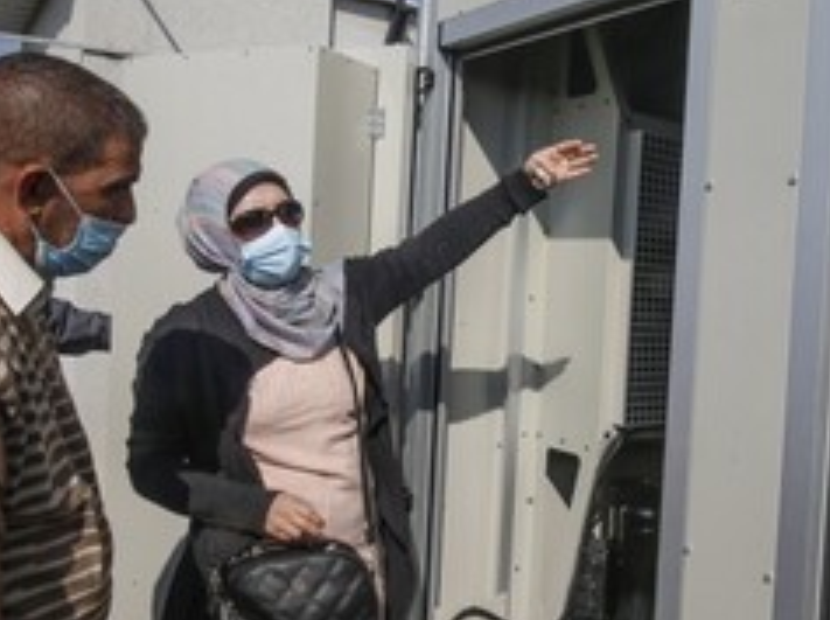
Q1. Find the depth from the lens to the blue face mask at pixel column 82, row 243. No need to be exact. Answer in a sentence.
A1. The blue face mask at pixel column 82, row 243 appears at a camera distance of 6 ft.

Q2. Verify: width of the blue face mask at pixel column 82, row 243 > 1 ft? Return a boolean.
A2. false

